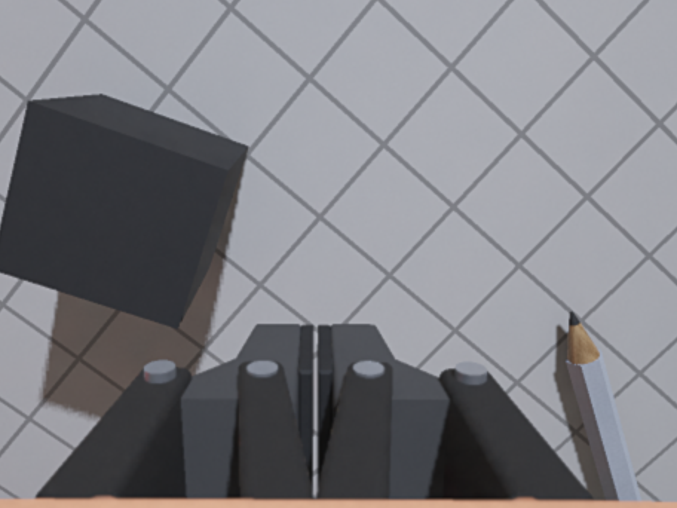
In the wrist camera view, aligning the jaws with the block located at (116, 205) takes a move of 0.039 m to the left and 0.031 m up.
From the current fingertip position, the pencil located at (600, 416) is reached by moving 0.081 m to the right, 0.037 m down and 0.049 m forward.
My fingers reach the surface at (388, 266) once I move 0.020 m to the right, 0.005 m up and 0.058 m forward.
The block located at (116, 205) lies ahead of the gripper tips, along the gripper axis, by 0.013 m.
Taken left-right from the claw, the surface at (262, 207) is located 0.015 m to the left.
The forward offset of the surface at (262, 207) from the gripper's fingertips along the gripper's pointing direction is 0.057 m.
